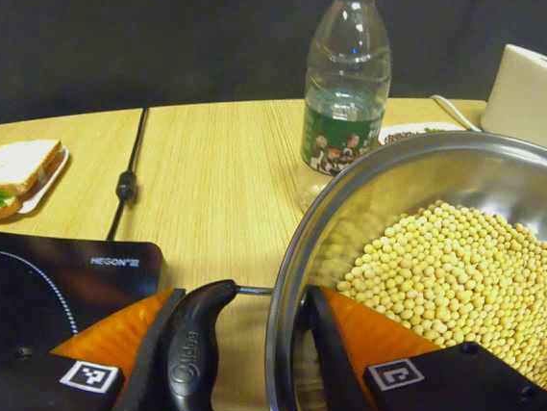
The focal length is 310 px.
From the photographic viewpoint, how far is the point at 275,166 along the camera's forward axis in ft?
1.091

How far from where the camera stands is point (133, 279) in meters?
0.171

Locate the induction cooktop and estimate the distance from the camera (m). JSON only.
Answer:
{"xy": [9, 289], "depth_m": 0.143}

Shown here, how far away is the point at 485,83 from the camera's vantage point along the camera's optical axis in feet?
1.592

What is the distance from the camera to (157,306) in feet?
0.397

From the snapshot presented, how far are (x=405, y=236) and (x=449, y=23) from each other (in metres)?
0.460

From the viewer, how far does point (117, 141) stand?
0.364 m

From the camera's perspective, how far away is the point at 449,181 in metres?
0.199

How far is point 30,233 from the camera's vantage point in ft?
0.781

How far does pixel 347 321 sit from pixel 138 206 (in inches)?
9.39

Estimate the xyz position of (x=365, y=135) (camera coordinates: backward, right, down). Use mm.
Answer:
(-204, 67, -54)

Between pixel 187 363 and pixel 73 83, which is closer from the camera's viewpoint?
pixel 187 363

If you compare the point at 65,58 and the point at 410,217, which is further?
the point at 65,58

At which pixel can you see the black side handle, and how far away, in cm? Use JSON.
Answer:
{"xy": [197, 360], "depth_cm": 9.2}

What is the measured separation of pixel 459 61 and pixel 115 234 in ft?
2.061

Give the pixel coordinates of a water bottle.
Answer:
(346,81)

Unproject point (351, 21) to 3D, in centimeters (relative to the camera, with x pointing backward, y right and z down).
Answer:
(-15.7, 5.4, -12.9)

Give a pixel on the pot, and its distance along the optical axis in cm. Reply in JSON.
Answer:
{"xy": [480, 181], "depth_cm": 19.9}

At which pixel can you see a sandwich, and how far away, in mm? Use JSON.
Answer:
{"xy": [9, 177], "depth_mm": 242}

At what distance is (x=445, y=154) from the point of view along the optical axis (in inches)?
7.07

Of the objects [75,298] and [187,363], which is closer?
[187,363]

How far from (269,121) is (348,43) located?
248 millimetres
